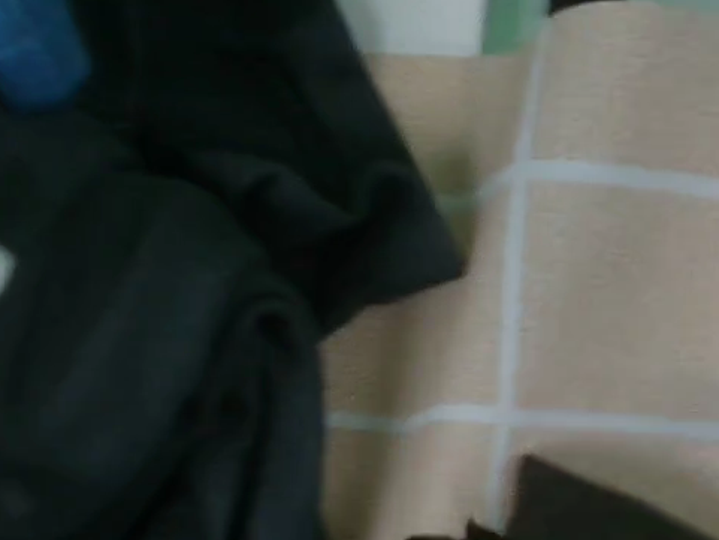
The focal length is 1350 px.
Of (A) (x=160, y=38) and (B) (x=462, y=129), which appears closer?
(A) (x=160, y=38)

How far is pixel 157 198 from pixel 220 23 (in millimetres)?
38

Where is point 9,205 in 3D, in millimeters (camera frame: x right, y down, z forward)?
(-45, -9, 172)

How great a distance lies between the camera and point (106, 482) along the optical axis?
18.4 cm

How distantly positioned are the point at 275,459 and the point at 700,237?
7.8 cm

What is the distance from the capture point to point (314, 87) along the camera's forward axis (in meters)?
0.21

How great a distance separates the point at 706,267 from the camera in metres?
0.23

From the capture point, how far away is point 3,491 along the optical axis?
18.1 cm

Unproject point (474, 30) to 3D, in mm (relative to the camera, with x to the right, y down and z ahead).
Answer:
(19, -40, 233)

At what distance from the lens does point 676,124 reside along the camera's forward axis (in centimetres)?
23.2

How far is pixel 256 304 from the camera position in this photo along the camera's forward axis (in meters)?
0.19

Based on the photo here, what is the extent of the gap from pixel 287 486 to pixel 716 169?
86mm

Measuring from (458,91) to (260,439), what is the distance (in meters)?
0.07

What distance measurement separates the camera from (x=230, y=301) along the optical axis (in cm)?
19.1

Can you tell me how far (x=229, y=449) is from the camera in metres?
0.21

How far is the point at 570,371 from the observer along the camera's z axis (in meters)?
0.23

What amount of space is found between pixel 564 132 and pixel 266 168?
2.38 inches

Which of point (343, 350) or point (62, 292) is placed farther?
point (343, 350)

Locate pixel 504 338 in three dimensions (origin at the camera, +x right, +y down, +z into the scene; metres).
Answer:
(0.023, 0.011, 0.228)

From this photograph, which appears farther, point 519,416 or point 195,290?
point 519,416

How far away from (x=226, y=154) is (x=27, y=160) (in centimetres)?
3.0
